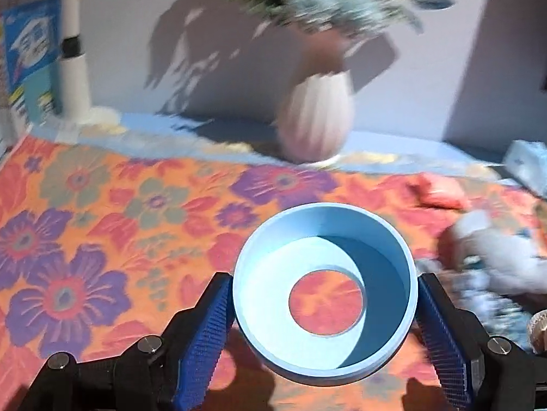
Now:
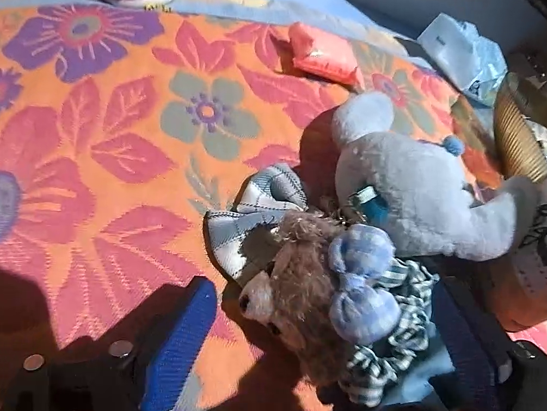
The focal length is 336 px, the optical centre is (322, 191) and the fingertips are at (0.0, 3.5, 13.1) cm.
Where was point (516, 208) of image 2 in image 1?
out of view
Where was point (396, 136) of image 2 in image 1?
[490, 231]
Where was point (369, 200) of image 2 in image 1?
[472, 263]
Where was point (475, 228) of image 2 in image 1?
[540, 273]
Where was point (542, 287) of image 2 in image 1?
out of view
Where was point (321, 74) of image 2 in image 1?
[440, 204]
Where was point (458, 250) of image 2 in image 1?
[529, 287]
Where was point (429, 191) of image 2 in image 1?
[505, 253]
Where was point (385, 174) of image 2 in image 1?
[481, 249]
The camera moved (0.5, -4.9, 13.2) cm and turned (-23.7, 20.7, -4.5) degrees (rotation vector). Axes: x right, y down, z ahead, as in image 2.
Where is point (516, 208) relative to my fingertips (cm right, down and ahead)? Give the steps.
Same point in image 1: out of view, so can't triangulate
Depth: about 16.2 cm
Right of the camera: about 10.6 cm
Down from the camera: about 0.9 cm
From the fingertips = (right, down, depth) - fingertips = (10.6, 0.9, 16.2) - (0.0, 3.5, 13.1) = (10.6, -2.6, 3.1) cm
Between the fingers? no
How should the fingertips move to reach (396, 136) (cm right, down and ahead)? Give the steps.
Same point in image 1: (490, 231)
Lens distortion: too large to triangulate
Depth: about 15.0 cm
Right of the camera = (x - centre x) * depth / focal length = (396 - 322) * 15.0 / 336 = 3.3 cm
Down from the camera = (y - centre y) * depth / focal length = (136 - 191) * 15.0 / 336 = -2.5 cm
From the fingertips = (right, down, depth) - fingertips = (3.3, -2.5, 15.0) - (0.0, 3.5, 13.1) = (3.3, -6.0, 1.9) cm
Between the fingers? no
